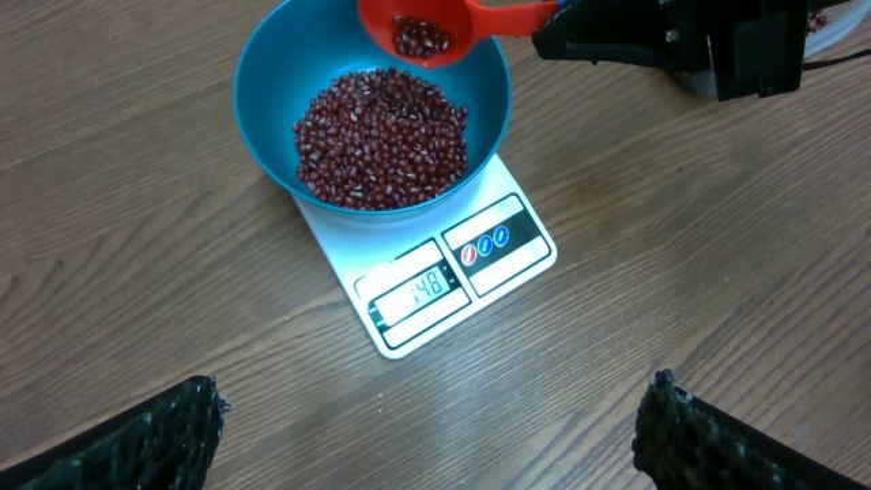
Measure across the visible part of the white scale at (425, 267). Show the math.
True size ≈ 15.1 cm
Opposite edges: (342, 282), (518, 184)
Apparent size = sqrt((518 - 342)^2 + (282 - 184)^2) = 201 px
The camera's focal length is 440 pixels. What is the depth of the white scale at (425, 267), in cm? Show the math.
Distance from the camera = focal length * true size / apparent size = 440 * 15.1 / 201 = 33.1 cm
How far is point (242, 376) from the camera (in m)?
0.31
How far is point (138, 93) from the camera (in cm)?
37.0
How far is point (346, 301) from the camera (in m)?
0.33
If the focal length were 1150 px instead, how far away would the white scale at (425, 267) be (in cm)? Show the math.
Distance from the camera = focal length * true size / apparent size = 1150 * 15.1 / 201 = 86.4 cm
